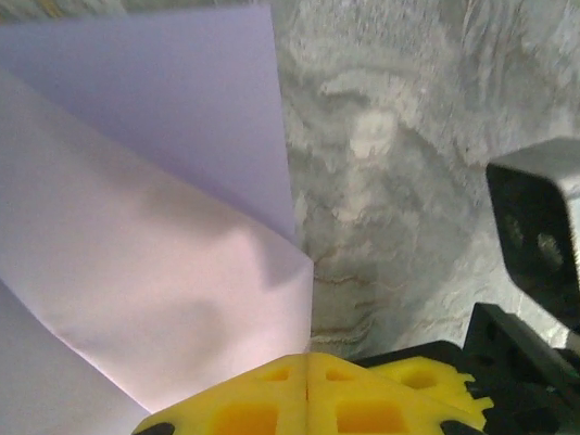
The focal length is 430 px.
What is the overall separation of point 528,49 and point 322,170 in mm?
153

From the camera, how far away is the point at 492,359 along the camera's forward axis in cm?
13.4

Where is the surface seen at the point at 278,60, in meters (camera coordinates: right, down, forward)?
(-0.003, -0.038, 0.103)

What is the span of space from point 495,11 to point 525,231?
11.0 cm

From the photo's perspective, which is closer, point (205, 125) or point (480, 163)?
point (205, 125)

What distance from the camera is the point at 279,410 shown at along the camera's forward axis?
0.068m

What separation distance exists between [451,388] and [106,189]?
10.2cm

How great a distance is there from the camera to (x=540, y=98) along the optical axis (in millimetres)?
229

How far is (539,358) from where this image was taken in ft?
0.419

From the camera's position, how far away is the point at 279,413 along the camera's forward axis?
0.221ft

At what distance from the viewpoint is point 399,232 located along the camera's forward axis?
0.512 feet

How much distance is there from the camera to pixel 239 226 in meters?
0.103

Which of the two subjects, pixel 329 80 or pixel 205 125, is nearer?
pixel 205 125

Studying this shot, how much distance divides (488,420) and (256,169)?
3.35 inches

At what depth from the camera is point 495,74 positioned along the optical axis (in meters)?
0.185

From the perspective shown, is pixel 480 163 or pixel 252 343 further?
pixel 480 163

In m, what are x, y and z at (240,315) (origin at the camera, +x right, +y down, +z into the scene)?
(-0.012, 0.024, 0.106)

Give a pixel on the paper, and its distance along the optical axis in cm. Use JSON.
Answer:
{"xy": [108, 228], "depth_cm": 8.2}
